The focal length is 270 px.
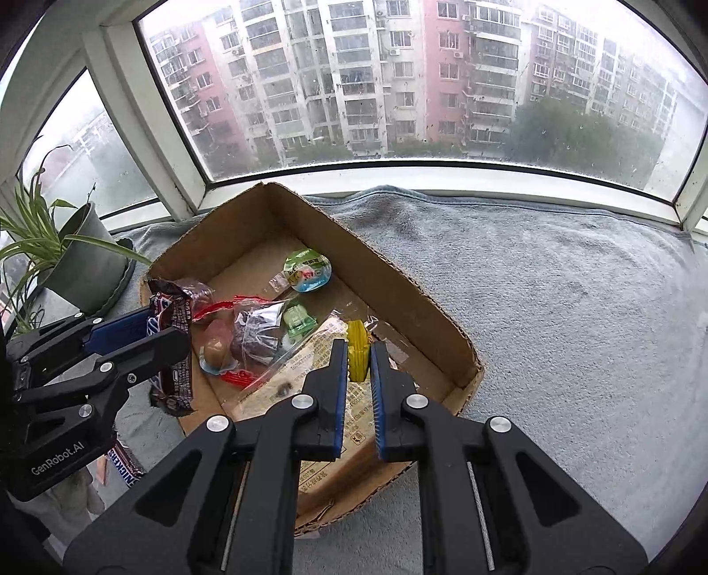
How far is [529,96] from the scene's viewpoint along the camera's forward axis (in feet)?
0.660

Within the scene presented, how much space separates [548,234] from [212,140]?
0.421 metres

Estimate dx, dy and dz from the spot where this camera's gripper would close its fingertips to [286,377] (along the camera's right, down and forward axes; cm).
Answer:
(-4.5, 2.6, 3.4)

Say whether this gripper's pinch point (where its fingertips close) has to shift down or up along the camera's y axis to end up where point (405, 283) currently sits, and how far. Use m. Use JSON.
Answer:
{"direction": "up", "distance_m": 0.034}

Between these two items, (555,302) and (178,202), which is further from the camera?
(178,202)

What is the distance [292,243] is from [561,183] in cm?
34.8

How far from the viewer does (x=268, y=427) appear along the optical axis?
0.066m

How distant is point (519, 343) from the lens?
19.1 cm

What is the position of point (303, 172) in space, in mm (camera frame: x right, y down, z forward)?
(-66, -136, 321)

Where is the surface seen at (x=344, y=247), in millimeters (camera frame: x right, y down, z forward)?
(-8, -25, 209)

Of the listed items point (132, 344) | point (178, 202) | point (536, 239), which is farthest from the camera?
point (178, 202)

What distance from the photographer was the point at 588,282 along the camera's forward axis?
0.207m

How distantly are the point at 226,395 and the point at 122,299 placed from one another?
245mm

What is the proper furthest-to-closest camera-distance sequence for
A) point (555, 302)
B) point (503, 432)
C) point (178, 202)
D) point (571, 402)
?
point (178, 202) > point (555, 302) > point (571, 402) > point (503, 432)

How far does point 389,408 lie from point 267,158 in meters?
0.325

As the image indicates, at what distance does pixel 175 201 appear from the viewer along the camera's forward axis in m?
0.300

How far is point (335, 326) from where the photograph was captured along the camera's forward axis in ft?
0.596

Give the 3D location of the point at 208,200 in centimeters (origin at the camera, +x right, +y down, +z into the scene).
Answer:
(-20.7, -11.2, 33.2)

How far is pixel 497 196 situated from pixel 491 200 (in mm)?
10

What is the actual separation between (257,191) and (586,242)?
1.224ft

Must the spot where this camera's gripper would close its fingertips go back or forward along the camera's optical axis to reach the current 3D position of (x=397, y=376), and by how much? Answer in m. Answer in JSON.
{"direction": "back", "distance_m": 0.033}

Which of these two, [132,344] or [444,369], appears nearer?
[132,344]

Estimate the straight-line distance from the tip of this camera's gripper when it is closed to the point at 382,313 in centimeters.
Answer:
8.7

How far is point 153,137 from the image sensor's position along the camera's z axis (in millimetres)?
225

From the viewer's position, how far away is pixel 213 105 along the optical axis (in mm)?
241

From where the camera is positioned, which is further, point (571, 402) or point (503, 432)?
point (571, 402)

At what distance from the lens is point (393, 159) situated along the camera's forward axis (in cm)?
30.1
